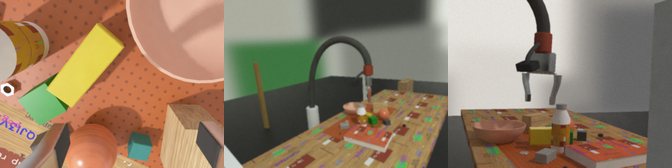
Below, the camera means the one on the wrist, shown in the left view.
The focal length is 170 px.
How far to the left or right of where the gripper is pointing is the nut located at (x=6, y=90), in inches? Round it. Probably 6 in left.
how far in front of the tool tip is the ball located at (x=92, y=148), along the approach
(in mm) Still 56 mm.
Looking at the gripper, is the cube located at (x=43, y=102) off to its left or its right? Left, no doubt.
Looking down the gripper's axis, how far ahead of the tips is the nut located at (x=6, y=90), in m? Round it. Approximately 0.11 m.
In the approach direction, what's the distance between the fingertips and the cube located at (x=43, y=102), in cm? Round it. The cube located at (x=43, y=102): 7 cm.
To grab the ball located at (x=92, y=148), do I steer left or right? I'm going with left.
